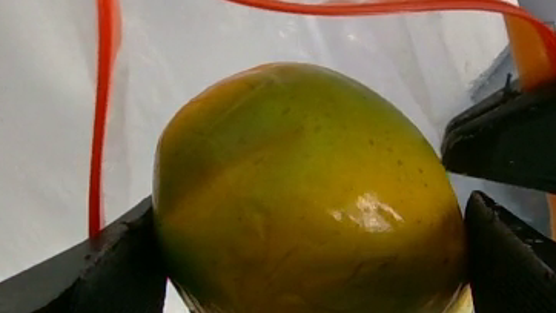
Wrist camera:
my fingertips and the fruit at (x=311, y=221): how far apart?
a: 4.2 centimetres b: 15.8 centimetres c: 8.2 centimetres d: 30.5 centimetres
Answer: a
